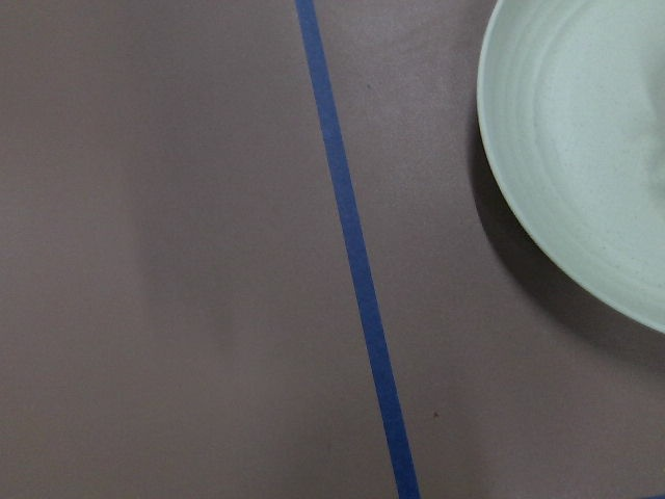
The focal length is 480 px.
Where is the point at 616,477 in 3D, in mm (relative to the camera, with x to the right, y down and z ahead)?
(131, 106, 220)

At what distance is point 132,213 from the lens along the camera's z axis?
0.892 feet

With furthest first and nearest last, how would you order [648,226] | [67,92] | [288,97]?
1. [67,92]
2. [288,97]
3. [648,226]

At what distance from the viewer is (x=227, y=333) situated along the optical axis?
256 mm

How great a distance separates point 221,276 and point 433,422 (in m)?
0.13

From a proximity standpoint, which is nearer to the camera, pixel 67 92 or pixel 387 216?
pixel 387 216

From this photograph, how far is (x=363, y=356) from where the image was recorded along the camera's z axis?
0.800ft

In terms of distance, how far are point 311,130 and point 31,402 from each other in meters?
0.22

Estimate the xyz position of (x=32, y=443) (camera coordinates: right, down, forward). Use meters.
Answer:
(-0.165, 0.108, 0.263)

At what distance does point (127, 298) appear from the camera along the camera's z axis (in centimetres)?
26.6

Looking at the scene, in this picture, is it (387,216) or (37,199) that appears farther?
(37,199)

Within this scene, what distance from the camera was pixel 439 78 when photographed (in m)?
0.26

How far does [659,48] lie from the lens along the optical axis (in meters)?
0.24

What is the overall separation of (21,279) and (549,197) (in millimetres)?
290

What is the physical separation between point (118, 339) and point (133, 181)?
8.9 centimetres

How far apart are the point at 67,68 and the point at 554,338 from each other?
0.32 metres

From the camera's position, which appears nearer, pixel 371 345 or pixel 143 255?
pixel 371 345

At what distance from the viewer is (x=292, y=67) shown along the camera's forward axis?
26.9 cm

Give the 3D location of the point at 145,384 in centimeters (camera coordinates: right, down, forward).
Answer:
(-10.1, 7.3, 25.8)

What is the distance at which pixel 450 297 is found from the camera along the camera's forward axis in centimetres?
24.1

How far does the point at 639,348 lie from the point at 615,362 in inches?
0.50

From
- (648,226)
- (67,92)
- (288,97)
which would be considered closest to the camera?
(648,226)

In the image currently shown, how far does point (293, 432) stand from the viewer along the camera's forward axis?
0.24 metres
